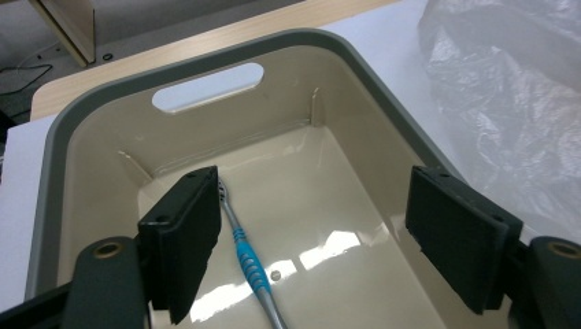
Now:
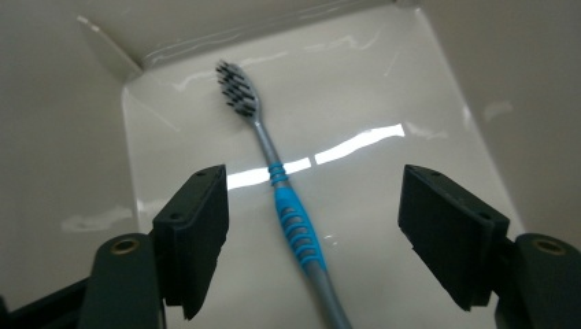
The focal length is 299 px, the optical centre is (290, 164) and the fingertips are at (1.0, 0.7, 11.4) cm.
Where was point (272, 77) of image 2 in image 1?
[234, 177]
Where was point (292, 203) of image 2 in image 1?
[248, 251]
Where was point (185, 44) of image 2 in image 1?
[180, 160]
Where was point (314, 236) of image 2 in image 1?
[262, 272]
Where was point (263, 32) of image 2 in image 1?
[229, 150]
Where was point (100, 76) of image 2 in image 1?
[127, 184]
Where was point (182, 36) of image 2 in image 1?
[178, 156]
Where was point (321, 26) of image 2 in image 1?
[265, 143]
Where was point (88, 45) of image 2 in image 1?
[122, 167]
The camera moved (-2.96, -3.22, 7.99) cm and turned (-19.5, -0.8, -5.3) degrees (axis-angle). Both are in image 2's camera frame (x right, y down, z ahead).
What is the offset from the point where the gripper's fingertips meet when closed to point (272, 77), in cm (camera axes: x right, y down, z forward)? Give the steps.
Match in image 1: (234, 177)
Lens distortion: small
With the camera's turn undone = (234, 177) rotated by (19.5, 0.8, 5.3) degrees = (240, 67)
Disparity in x = 240 - 272 = -32 px
Pixels from centre = 240 - 290 = -50 px
Depth = (focal length * move right - pixels from centre * move ahead) / disparity = (299 * (-2.96) - (-50) * 7.99) / (-32) = (-885.04 - (-399.5)) / (-32) = -485.54 / (-32) = 15.2 cm
Right of the camera = (x - centre x) * depth / focal length = (272 - 290) * 15.2 / 299 = -0.9 cm
Down from the camera = (y - centre y) * depth / focal length = (77 - 164) * 15.2 / 299 = -4.4 cm
From the fingertips = (right, down, depth) - fingertips = (-0.9, -4.4, 15.2) - (1.0, 0.7, 11.4) = (-1.9, -5.1, 3.8) cm
Would closing now pinch that exact spot? no
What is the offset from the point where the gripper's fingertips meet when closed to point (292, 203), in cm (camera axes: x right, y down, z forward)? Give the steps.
Match in image 1: (248, 251)
Lens distortion: small
With the camera's turn undone = (248, 251) rotated by (19.5, 0.8, 5.3) degrees = (251, 143)
Disparity in y = 143 - 203 = -60 px
Pixels from centre = 143 - 164 = -21 px
Depth = (focal length * move down - pixels from centre * move ahead) / disparity = (299 * (-3.22) - (-21) * 7.99) / (-60) = (-962.78 - (-167.79)) / (-60) = -794.99 / (-60) = 13.2 cm
Right of the camera = (x - centre x) * depth / focal length = (292 - 290) * 13.2 / 299 = 0.1 cm
Down from the camera = (y - centre y) * depth / focal length = (203 - 164) * 13.2 / 299 = 1.7 cm
From the fingertips = (right, down, depth) - fingertips = (0.1, 1.7, 13.2) - (1.0, 0.7, 11.4) = (-0.9, 1.0, 1.8) cm
Would closing now pinch that exact spot? maybe
